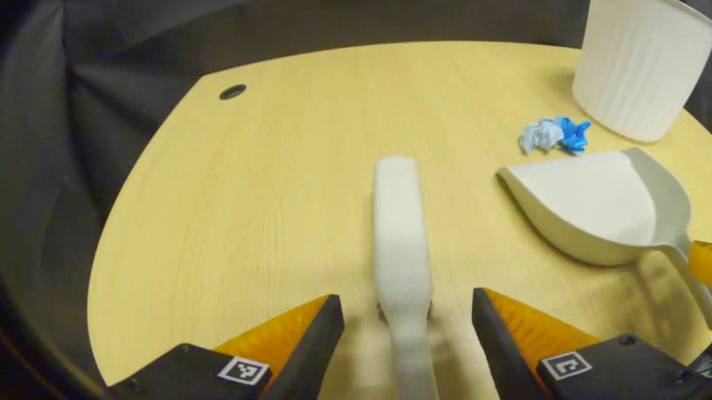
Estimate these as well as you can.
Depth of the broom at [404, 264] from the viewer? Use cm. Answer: 17.1 cm
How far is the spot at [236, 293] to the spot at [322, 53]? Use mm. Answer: 541 mm
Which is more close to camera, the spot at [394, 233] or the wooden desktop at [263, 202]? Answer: The spot at [394, 233]
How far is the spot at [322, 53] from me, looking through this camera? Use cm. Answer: 53.2 cm
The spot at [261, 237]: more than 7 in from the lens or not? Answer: Yes
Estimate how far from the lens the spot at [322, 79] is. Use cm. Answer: 45.5 cm
